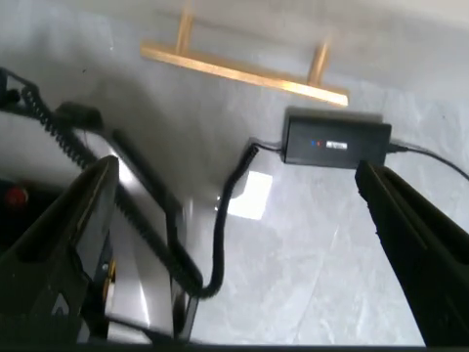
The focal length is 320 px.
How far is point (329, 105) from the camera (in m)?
0.670
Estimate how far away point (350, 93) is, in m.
0.660
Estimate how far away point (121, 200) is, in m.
0.464
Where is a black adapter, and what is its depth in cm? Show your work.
Pixel: (331, 138)
Edge pixels: (284, 134), (388, 144)
Size in the image = √((388 - 284)² + (144 - 134)²) = 104 px
Actual size ≈ 22.1 cm
Depth = focal length · actual size / size in the image = 320 · 22.1 / 104 = 68.0 cm
